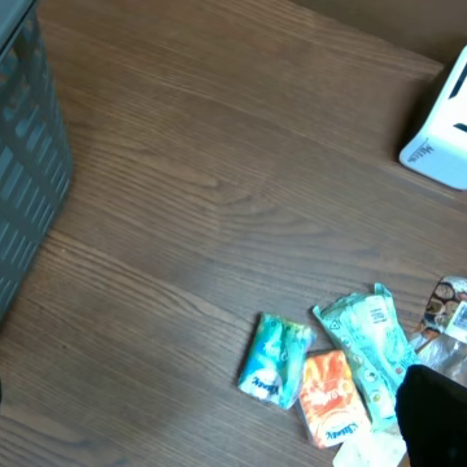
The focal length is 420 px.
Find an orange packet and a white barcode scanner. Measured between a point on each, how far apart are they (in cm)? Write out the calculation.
Orange packet: pixel (332, 407), depth ≈ 37.6 cm
White barcode scanner: pixel (459, 149), depth ≈ 41.1 cm
Gap in the image plane ≈ 27.6 cm
Depth gap = 41.1 − 37.6 = 3.5 cm
Straight-line distance = √(gap in the image plane² + depth gap²) = √(27.6² + 3.5²) = 27.8 cm
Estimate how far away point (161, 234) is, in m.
0.437
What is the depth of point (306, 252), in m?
0.440
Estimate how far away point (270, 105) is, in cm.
48.0
